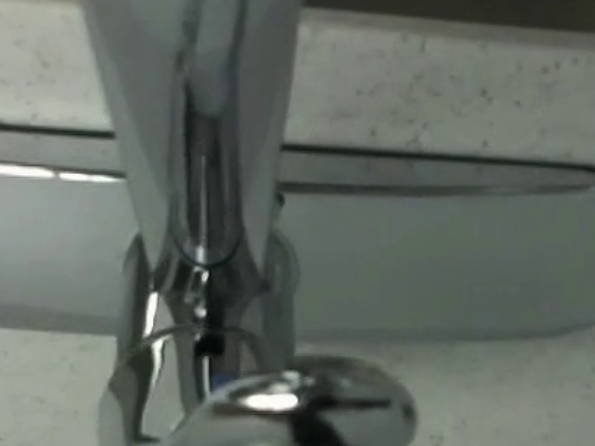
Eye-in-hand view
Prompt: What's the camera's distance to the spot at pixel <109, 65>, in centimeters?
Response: 15 cm

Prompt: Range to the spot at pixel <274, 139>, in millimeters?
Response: 168 mm

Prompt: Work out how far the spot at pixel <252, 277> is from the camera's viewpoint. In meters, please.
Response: 0.24 m

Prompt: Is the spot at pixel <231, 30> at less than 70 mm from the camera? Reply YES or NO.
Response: NO

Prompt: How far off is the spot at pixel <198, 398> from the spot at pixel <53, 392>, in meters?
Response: 0.13 m

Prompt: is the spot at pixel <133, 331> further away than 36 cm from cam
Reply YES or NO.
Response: NO

